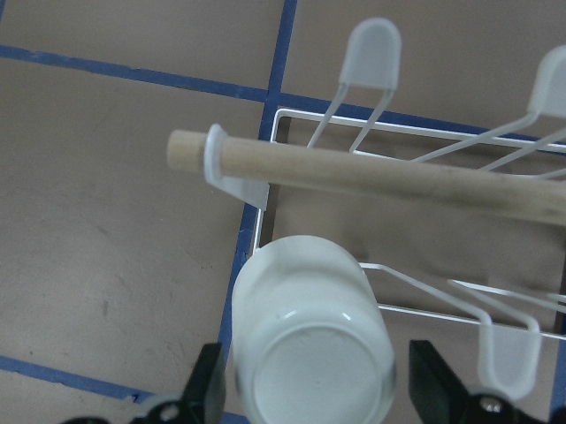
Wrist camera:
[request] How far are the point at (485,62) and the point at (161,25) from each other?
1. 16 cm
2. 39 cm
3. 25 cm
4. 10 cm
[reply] 3
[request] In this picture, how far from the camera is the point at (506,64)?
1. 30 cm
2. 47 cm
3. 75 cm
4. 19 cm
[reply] 1
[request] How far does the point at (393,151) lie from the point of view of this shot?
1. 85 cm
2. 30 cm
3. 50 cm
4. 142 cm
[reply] 2
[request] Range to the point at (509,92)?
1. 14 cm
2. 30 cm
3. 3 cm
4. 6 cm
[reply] 2
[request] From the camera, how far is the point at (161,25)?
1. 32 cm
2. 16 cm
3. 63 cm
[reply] 1
